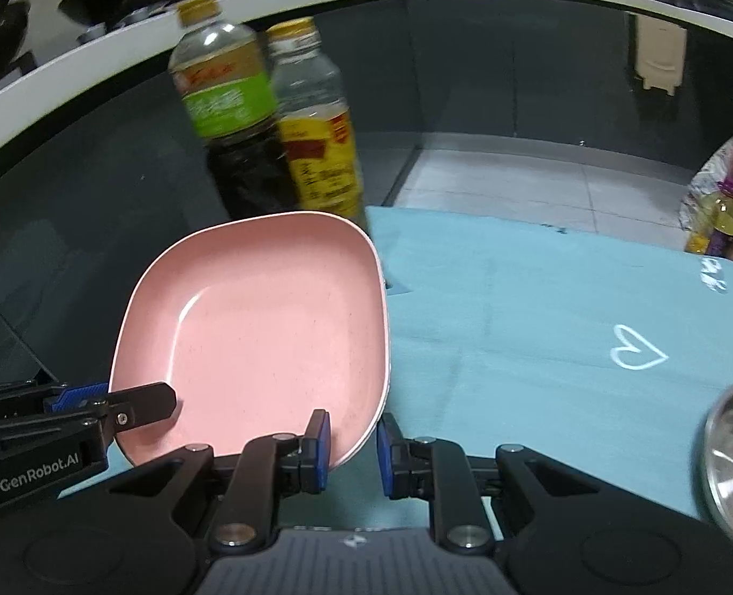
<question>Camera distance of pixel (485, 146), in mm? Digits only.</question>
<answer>1543</answer>
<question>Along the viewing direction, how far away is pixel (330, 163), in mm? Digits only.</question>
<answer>292</answer>
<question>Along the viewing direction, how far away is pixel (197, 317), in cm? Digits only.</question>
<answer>19.8</answer>
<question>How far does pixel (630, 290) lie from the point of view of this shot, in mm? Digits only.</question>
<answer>291</answer>
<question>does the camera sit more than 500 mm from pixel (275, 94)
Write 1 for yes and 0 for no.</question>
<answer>0</answer>
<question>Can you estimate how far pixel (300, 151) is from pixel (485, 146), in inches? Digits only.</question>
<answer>57.9</answer>
